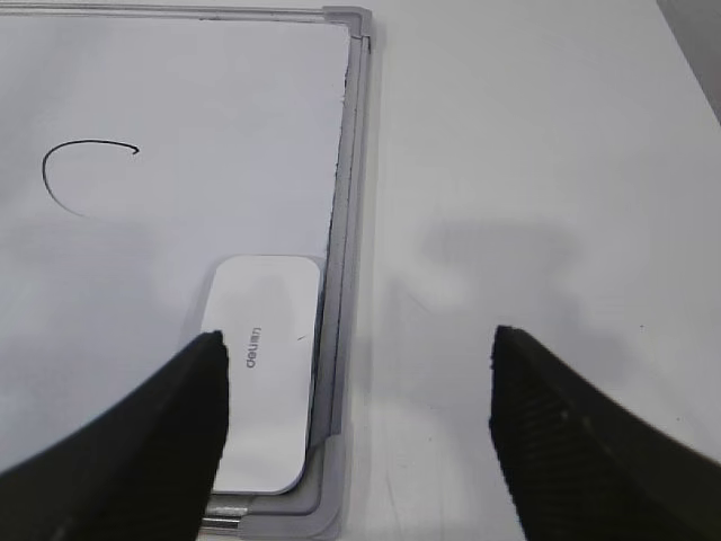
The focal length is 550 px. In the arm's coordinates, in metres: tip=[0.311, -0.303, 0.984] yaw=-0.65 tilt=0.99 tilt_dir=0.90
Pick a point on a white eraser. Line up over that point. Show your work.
White eraser: at (261, 304)
Spot straight below the gripper: (341, 495)
Error right in the picture ≈ -0.044 m
Error up in the picture ≈ 0.096 m
Picture right, in the arm's axes = (cos(yaw), sin(yaw)) = (cos(-0.65), sin(-0.65)) = (0.796, -0.605)
Picture up, in the arm's axes = (-sin(yaw), cos(yaw)) = (0.605, 0.796)
Move = error right × picture right + error up × picture up = -0.044 × (0.796, -0.605) + 0.096 × (0.605, 0.796) = (0.023, 0.103) m
Target = tip + move = (0.311, -0.303) + (0.023, 0.103) = (0.334, -0.200) m
Length of the move = √(0.023² + 0.103²) = 0.106 m
Already lined up (within 0.02 m)? 0.106 ≥ 0.02, so no
